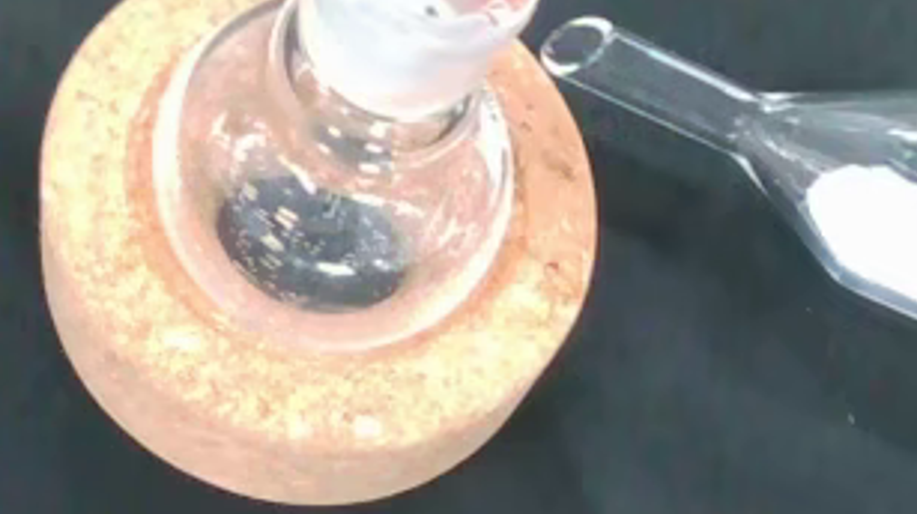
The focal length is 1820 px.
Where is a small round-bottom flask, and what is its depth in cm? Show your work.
Position in the image: (333, 168)
Edges: (170, 77), (502, 122)
Size in the image = sqrt((502 - 170)^2 + (122 - 77)^2) = 335 px
True size ≈ 4.6 cm
Distance from the camera = focal length * true size / size in the image = 1820 * 4.6 / 335 = 25.0 cm
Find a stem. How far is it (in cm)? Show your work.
Position in the image: (598, 58)
Edges: (554, 36), (738, 123)
Size in the image = sqrt((738 - 554)^2 + (123 - 36)^2) = 204 px
True size ≈ 3.4 cm
Distance from the camera = focal length * true size / size in the image = 1820 * 3.4 / 204 = 30.3 cm
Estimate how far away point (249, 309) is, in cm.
25.1
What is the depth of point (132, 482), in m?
0.269
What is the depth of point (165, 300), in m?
0.249
